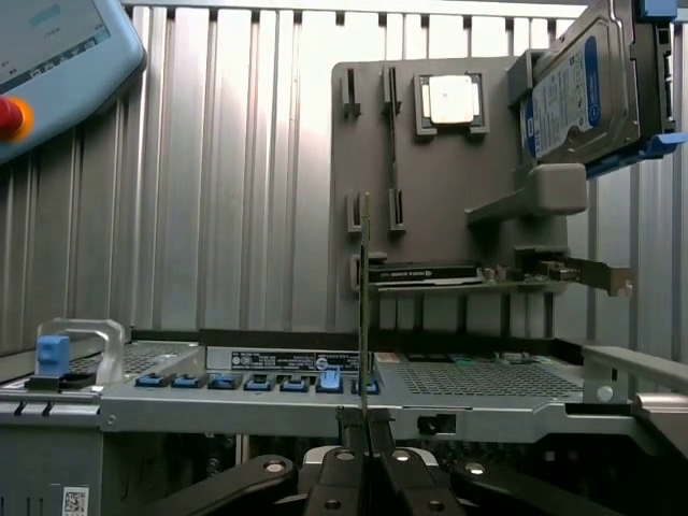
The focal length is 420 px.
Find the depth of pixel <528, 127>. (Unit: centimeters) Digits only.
36.2
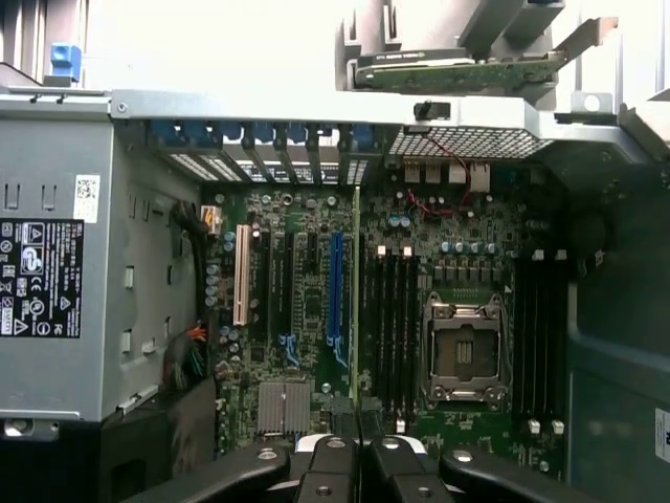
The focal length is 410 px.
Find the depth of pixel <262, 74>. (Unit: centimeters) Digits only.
38.9
